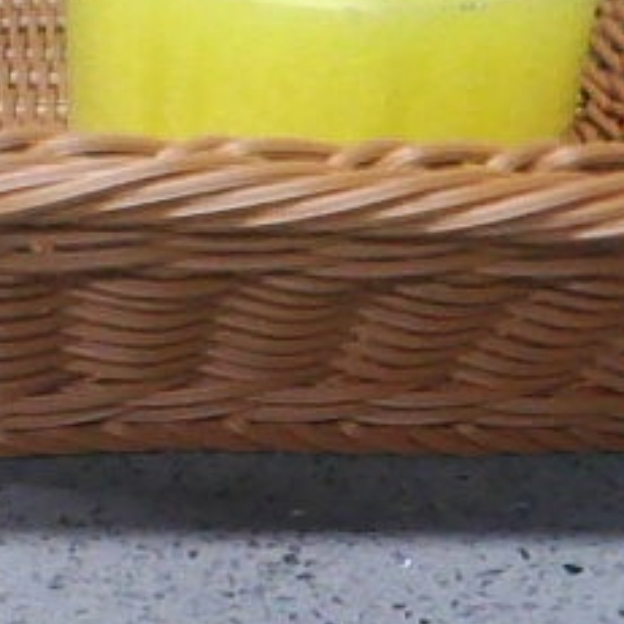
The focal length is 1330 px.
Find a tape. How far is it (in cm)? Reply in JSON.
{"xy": [328, 14], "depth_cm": 23.7}
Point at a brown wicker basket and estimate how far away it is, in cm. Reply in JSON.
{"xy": [268, 309], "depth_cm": 19.5}
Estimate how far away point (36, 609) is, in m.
0.202
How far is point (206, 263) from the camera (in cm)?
18.2
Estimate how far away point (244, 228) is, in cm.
17.4
